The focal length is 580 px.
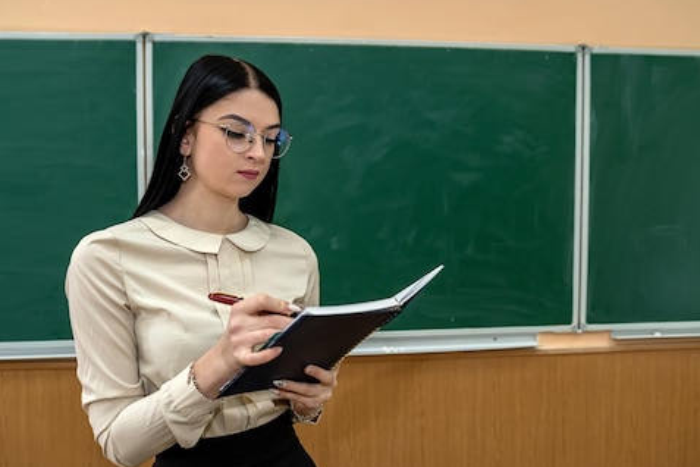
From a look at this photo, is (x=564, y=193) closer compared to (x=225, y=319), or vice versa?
(x=225, y=319)

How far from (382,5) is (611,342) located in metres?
1.64

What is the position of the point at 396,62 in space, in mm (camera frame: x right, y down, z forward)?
(178, -650, 2198)

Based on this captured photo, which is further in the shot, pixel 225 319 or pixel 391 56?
pixel 391 56

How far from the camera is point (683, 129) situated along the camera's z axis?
7.77ft

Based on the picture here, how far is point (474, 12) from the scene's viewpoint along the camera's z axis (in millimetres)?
2262

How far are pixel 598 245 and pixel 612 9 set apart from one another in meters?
0.95

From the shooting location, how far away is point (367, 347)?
2.24 metres

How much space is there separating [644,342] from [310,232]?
57.3 inches

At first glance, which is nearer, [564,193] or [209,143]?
[209,143]

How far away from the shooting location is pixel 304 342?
0.93 meters

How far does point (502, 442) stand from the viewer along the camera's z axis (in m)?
2.33

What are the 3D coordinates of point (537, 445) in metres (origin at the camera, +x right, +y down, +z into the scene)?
(0.76, 0.86, 2.35)

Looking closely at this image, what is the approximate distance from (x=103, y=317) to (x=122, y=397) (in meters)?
0.14

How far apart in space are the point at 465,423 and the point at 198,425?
5.15 feet

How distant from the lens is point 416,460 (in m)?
2.28

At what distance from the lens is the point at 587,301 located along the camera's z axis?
2.37 metres

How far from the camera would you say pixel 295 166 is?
7.14ft

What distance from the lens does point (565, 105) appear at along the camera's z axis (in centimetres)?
230

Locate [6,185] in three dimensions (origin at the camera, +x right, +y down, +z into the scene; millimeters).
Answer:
(-1213, -168, 2020)

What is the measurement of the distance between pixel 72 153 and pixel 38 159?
117 mm
